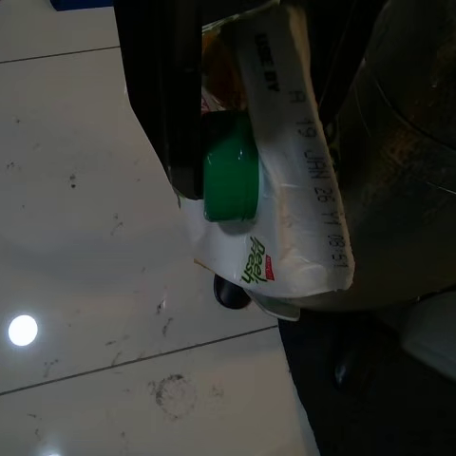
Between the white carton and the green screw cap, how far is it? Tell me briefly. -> Around 1.6 cm.
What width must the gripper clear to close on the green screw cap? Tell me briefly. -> About 1.2 cm across.
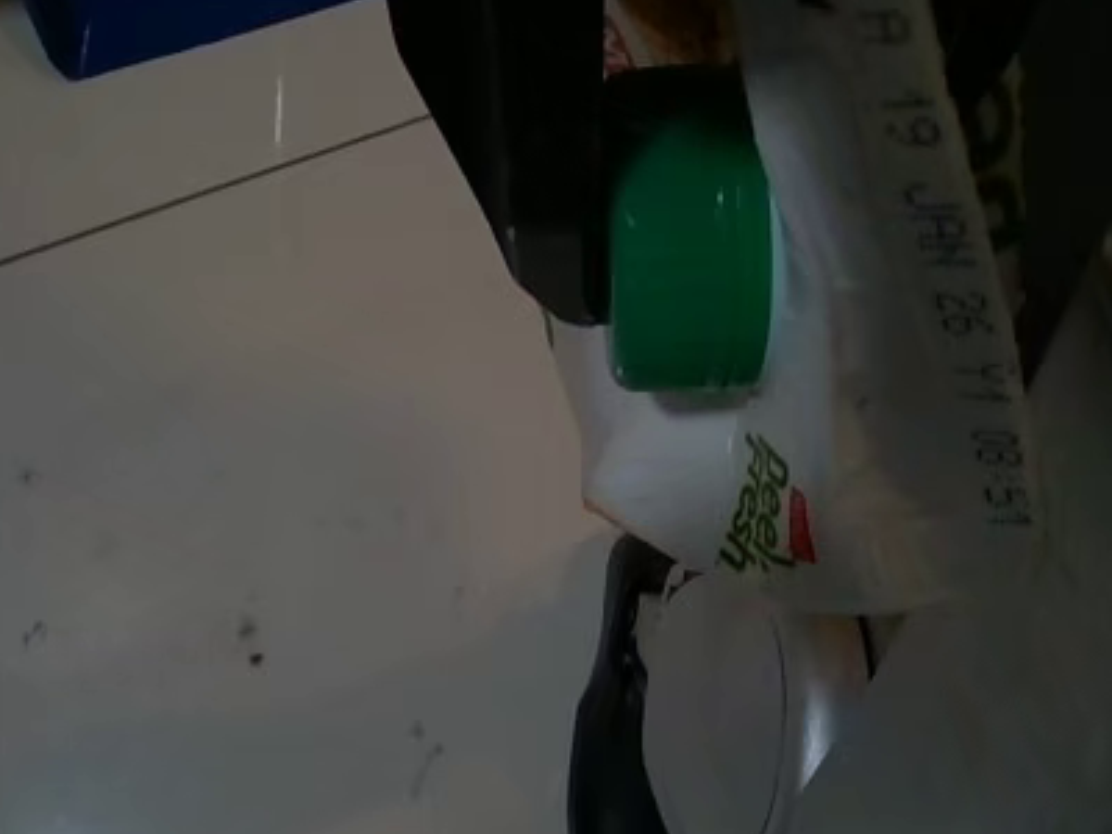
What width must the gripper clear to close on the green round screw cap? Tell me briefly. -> About 1.2 cm across.
